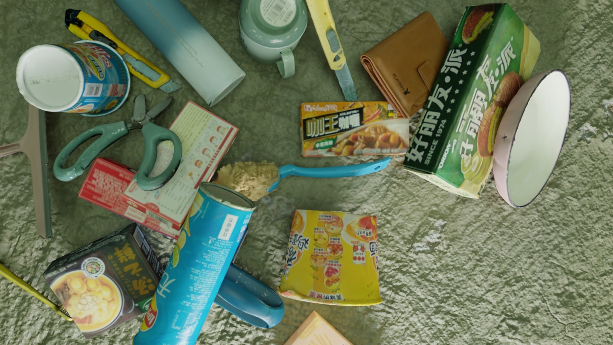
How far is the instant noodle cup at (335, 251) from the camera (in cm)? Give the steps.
Edge pixels: (277, 290), (379, 290)
True span across the line of sight ~ 13.3 cm
Span in pixels = 379 - 277 = 102 px
Focal length ~ 440 px
Distance = focal length * true span / span in pixels = 440 * 13.3 / 102 = 57.4 cm
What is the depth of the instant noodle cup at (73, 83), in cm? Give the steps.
Edge pixels: (15, 78), (130, 78)
True span across the line of sight ~ 13.5 cm
Span in pixels = 130 - 15 = 115 px
Distance = focal length * true span / span in pixels = 440 * 13.5 / 115 = 51.7 cm
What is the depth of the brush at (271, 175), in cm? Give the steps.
Edge pixels: (212, 176), (380, 170)
True span across the line of sight ~ 22.7 cm
Span in pixels = sqrt((380 - 212)**2 + (176 - 170)**2) = 168 px
Distance = focal length * true span / span in pixels = 440 * 22.7 / 168 = 59.5 cm
